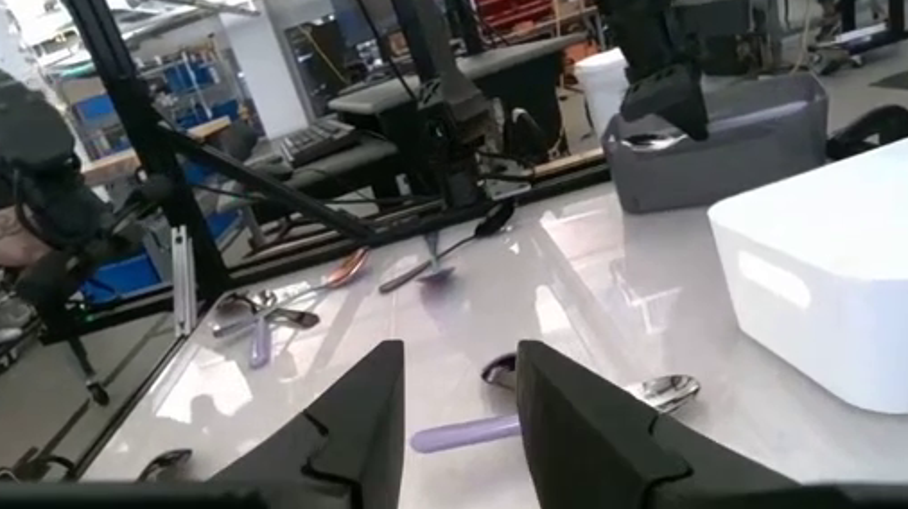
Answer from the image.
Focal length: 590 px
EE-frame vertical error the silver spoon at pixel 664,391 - down: 128 mm
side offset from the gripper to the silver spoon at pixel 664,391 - right: 136 mm
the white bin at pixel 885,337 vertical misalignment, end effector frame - down: 65 mm
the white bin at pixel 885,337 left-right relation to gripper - right
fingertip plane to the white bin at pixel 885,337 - 140 mm
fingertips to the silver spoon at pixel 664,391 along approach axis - 194 mm
